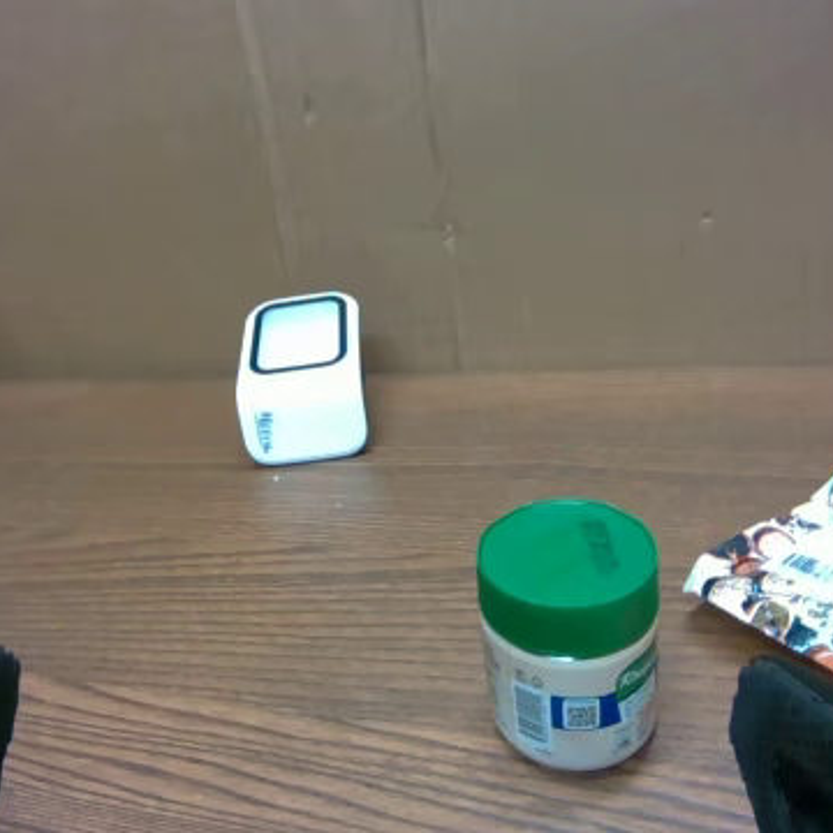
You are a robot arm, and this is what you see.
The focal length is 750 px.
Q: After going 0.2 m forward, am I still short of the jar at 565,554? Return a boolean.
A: False
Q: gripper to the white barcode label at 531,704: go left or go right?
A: From what I can see, right.
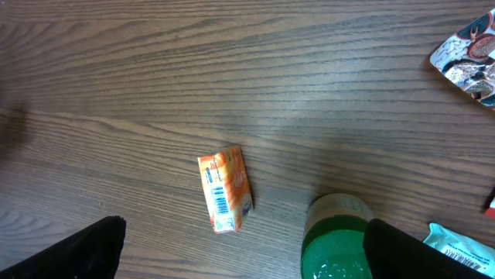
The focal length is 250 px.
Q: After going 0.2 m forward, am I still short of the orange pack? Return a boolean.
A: False
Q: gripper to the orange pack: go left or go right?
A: From what I can see, left.
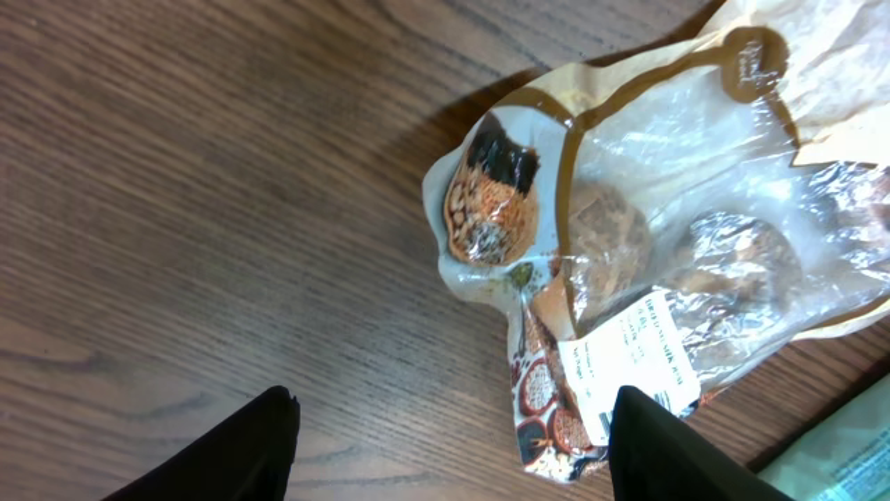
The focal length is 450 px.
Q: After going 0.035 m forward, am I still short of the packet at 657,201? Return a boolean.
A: True
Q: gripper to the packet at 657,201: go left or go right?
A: From what I can see, right.
